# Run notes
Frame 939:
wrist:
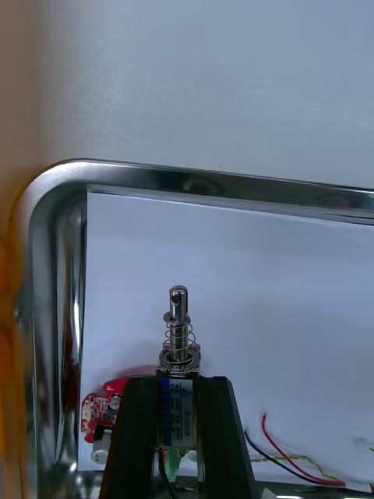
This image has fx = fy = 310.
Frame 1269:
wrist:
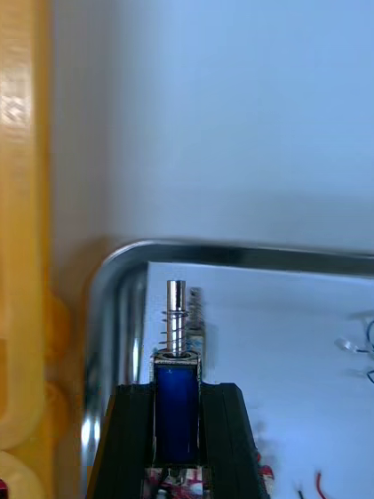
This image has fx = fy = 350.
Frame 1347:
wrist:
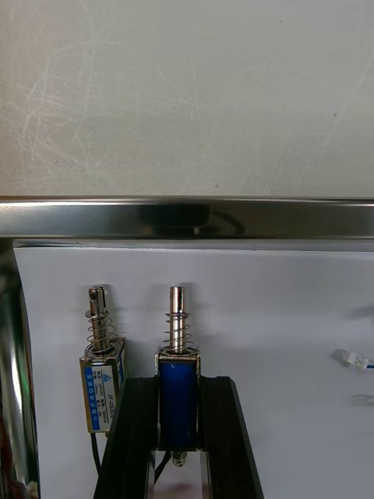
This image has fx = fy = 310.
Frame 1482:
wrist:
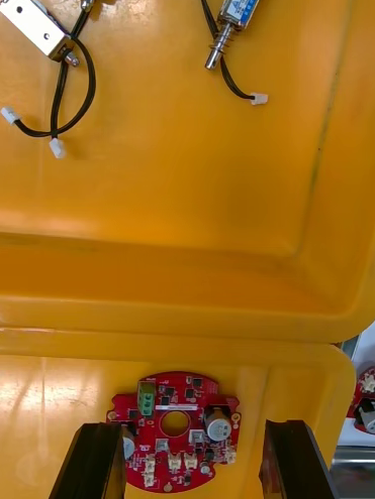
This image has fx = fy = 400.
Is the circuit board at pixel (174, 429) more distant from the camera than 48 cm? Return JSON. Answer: {"estimate": false}
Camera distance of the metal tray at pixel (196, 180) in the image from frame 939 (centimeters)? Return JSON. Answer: {"estimate_cm": 14.6}
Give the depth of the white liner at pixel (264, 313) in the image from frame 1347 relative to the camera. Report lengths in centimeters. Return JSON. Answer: {"estimate_cm": 12.2}
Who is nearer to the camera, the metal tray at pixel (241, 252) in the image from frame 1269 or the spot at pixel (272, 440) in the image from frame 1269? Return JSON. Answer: {"estimate": "metal tray at pixel (241, 252) in the image from frame 1269"}
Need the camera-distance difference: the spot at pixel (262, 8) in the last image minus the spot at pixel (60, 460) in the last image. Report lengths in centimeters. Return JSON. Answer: {"estimate_cm": -8.4}
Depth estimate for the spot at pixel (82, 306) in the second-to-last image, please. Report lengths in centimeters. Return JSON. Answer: {"estimate_cm": 11.8}
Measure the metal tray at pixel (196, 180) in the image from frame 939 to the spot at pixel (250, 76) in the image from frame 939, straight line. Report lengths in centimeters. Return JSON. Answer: {"estimate_cm": 6.9}
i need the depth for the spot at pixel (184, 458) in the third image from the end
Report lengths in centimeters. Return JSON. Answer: {"estimate_cm": 9.9}
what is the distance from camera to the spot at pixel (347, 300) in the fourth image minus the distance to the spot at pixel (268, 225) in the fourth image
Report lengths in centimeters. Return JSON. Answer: {"estimate_cm": -4.9}
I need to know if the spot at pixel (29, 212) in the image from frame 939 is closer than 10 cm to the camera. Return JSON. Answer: {"estimate": false}
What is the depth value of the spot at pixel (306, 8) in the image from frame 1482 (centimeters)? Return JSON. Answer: {"estimate_cm": 19.6}
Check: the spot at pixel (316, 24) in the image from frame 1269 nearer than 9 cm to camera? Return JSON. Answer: {"estimate": false}
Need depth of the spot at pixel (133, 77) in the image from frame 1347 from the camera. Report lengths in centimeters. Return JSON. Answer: {"estimate_cm": 10.6}
